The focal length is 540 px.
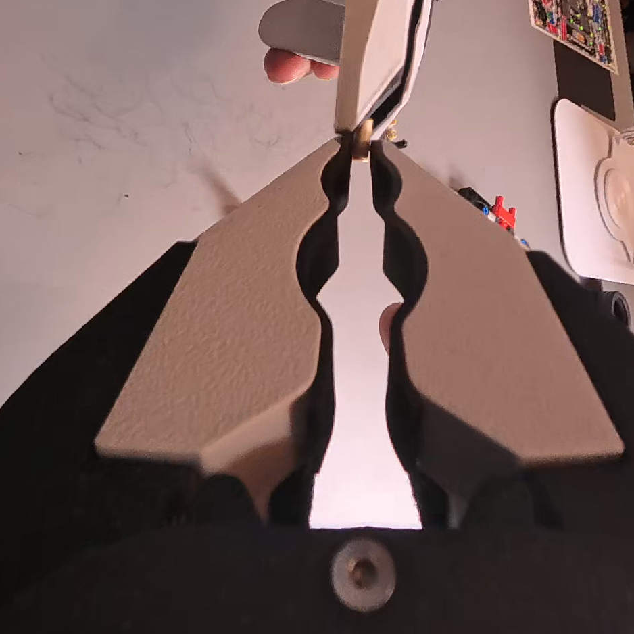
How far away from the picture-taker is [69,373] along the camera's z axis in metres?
0.080

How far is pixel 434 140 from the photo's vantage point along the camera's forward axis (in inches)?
13.71

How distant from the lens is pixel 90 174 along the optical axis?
0.214 m

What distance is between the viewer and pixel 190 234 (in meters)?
0.242

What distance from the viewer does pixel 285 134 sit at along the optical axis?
0.272 metres

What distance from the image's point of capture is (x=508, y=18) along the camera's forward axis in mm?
416

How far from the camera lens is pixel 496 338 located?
79 mm

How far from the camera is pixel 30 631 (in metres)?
0.056

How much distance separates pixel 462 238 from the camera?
9.5cm
